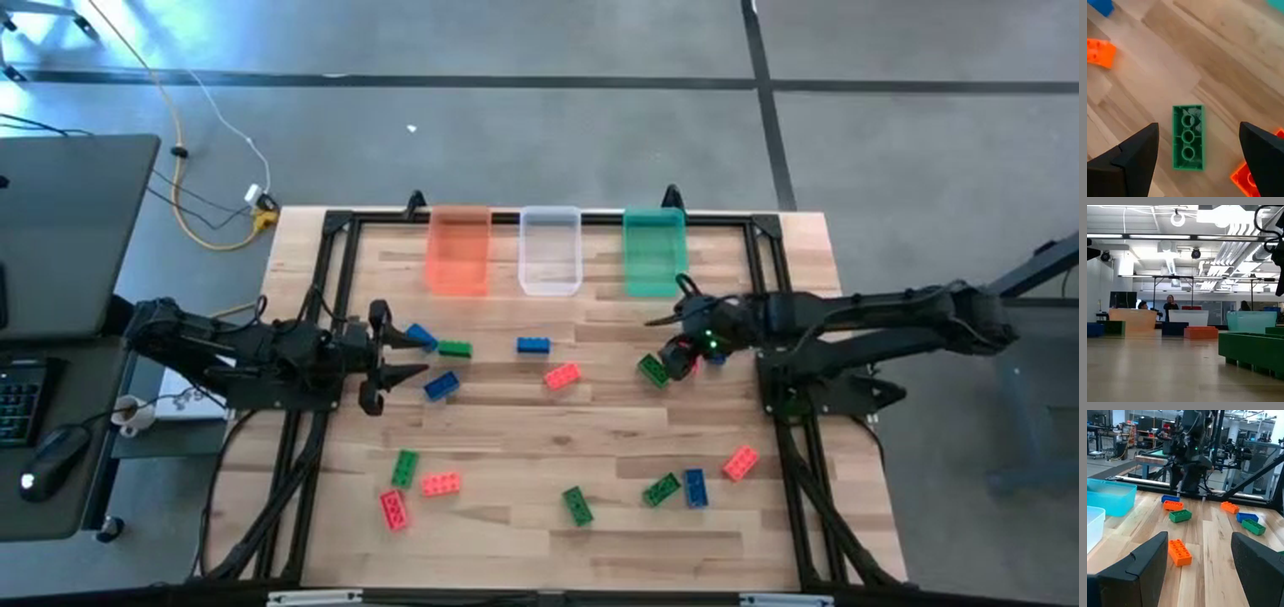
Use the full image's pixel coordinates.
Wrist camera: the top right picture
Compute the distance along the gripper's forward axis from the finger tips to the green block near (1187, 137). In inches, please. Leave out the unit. 3
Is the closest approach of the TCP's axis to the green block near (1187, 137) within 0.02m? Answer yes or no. no
